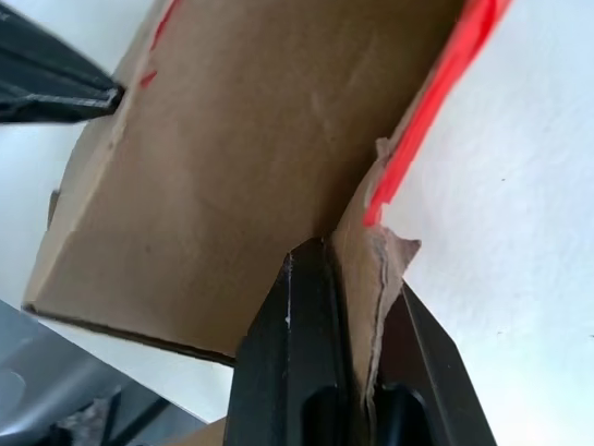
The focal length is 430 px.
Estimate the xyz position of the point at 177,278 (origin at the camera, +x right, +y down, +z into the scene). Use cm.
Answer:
(-2.7, 1.2, 9.8)

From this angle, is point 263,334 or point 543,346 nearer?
point 263,334

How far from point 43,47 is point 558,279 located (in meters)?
0.16

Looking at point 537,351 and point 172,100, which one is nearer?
point 172,100

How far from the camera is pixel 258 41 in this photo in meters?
0.09

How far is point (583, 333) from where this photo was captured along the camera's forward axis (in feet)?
0.42

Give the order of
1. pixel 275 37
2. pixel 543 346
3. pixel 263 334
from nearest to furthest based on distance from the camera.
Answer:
1. pixel 263 334
2. pixel 275 37
3. pixel 543 346

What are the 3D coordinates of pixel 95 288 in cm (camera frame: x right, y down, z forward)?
(-4.4, 1.4, 9.5)

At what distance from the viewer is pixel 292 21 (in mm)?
90

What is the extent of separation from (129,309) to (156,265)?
0.01m

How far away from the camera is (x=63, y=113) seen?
107 millimetres

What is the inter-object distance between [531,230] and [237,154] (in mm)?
93

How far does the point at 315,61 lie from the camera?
0.09 m

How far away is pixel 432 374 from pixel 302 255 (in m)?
0.03

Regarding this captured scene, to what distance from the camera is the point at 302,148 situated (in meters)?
0.09

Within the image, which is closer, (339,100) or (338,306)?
(338,306)

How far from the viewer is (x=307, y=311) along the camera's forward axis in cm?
6.8

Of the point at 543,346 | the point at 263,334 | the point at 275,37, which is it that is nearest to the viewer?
the point at 263,334

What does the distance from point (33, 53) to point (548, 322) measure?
163mm

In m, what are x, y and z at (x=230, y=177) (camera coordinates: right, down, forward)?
(-0.015, -0.010, 0.096)

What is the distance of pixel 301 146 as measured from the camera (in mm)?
94

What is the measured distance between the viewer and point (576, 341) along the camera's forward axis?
128mm
